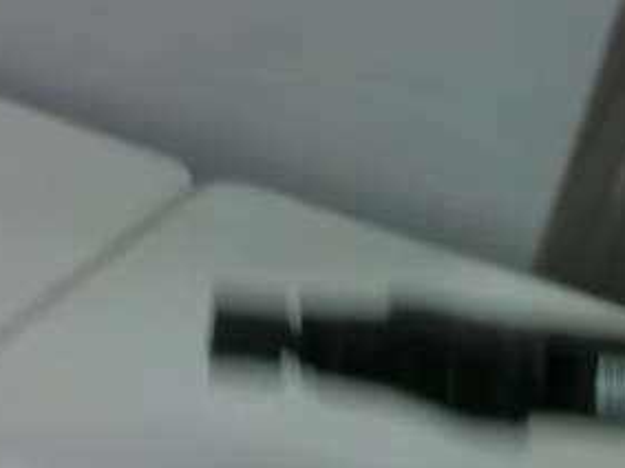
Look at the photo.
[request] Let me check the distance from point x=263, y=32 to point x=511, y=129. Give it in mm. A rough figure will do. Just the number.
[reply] 151
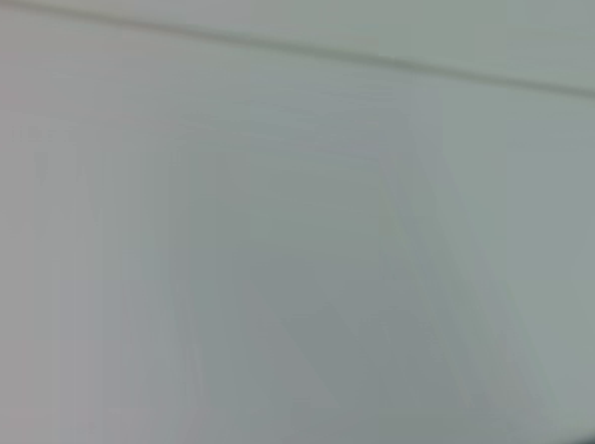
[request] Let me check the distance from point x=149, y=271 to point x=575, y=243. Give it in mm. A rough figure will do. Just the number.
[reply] 150
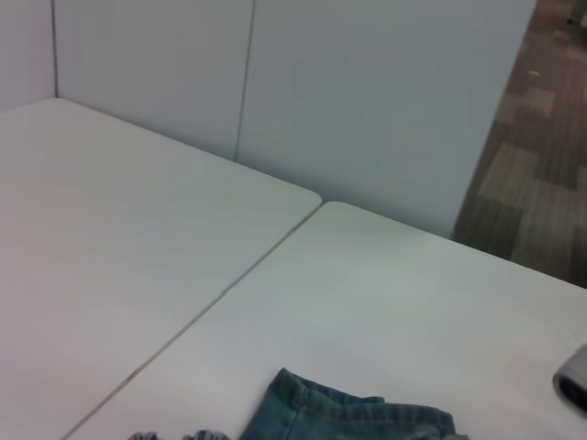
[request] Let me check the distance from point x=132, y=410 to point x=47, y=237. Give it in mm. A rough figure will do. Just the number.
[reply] 293
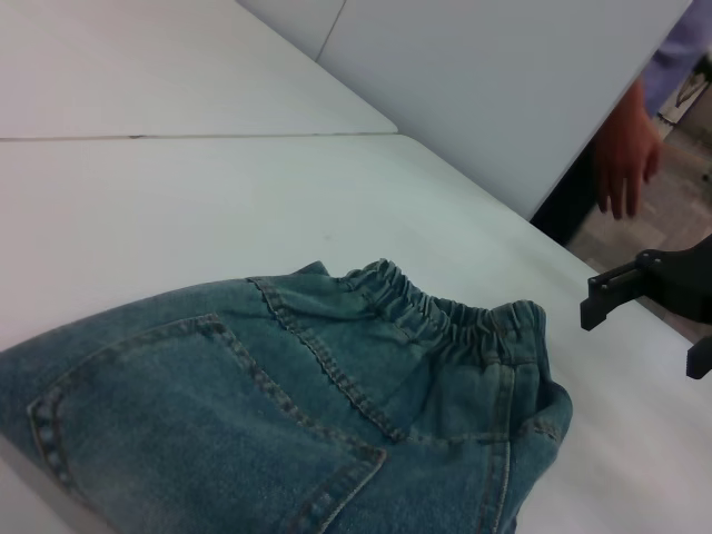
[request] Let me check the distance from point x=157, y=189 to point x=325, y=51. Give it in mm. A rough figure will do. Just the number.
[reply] 573
